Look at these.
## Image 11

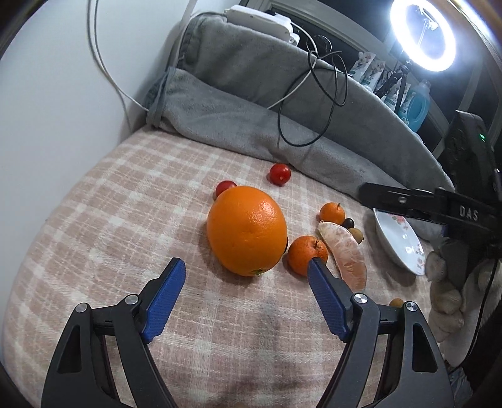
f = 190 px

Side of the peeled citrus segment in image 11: right.
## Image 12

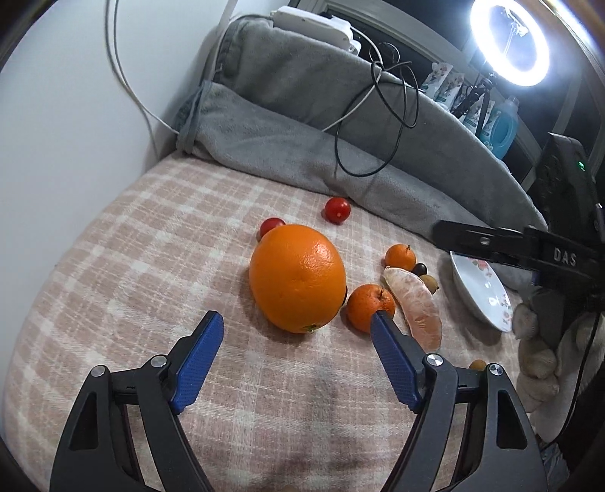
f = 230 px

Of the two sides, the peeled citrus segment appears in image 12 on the right.
